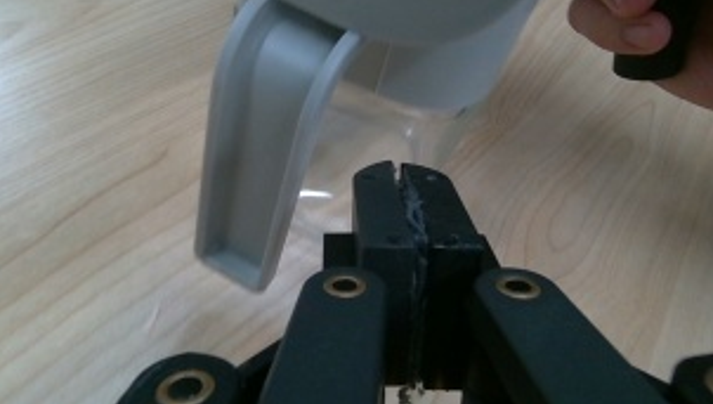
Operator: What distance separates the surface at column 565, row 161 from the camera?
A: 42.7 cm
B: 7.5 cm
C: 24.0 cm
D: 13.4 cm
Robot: C
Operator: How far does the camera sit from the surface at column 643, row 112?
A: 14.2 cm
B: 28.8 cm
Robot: B
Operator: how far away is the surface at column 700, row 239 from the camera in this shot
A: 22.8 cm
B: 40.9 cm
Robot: A
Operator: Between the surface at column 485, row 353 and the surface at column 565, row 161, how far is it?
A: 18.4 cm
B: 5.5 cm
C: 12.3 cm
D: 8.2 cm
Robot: A
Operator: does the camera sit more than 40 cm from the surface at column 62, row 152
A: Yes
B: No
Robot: B
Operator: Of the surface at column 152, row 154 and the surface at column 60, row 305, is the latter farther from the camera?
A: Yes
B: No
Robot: B
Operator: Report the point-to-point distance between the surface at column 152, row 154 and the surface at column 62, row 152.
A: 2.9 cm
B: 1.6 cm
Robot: A
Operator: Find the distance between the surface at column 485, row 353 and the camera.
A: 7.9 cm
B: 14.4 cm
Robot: A
